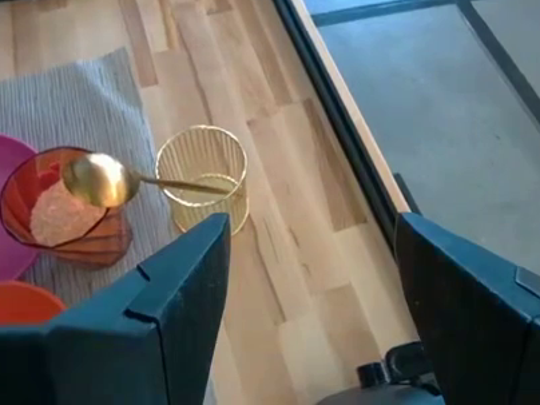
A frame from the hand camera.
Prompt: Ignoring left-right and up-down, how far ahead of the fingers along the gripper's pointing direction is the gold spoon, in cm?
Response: 19.0

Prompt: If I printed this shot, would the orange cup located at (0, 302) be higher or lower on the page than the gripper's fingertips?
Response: lower

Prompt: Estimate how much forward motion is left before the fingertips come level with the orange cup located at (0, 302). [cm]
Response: 20.0

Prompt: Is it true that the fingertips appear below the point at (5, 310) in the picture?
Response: no

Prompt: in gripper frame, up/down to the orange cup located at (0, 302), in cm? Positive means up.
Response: -17.9

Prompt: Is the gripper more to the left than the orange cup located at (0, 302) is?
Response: no

